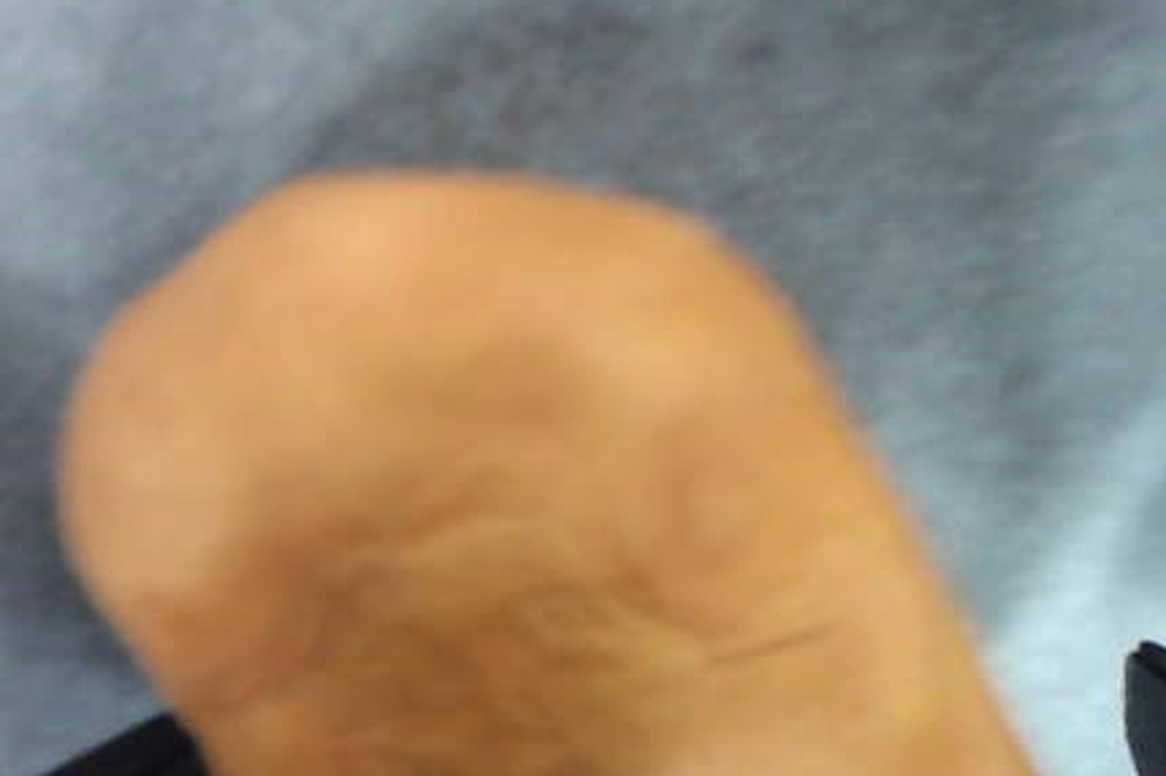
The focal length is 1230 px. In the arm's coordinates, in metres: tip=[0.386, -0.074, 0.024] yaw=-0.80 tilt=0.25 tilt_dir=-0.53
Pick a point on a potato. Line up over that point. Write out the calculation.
Potato: at (557, 633)
Going straight down, the gripper lands at: (713, 690)
Error right in the image ≈ -0.018 m
Error up in the image ≈ 0.022 m
Image right, in the arm's axes = (cos(yaw), sin(yaw)) = (cos(-0.80), sin(-0.80)) = (0.697, -0.717)
Image up, in the arm's axes = (-sin(yaw), cos(yaw)) = (0.717, 0.697)
Move = error right · image right + error up · image up = -0.018 · (0.697, -0.717) + 0.022 · (0.717, 0.697) = (0.003, 0.028) m
New position = tip + move = (0.386, -0.074) + (0.003, 0.028) = (0.389, -0.046) m
Length of the move = √(0.003² + 0.028²) = 0.028 m
Lined up before moving (within 0.02 m)? 0.028 ≥ 0.02, so no
